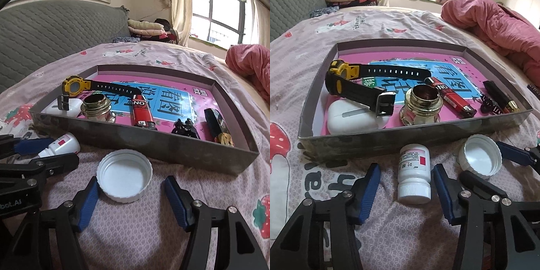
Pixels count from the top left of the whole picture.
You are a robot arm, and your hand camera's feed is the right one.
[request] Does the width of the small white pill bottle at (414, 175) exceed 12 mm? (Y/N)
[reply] Y
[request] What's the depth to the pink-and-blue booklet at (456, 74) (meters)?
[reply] 0.229 m
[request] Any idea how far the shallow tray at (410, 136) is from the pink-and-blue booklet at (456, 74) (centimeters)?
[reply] 17.9 cm
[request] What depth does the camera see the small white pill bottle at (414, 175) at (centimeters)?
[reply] 9.8 cm
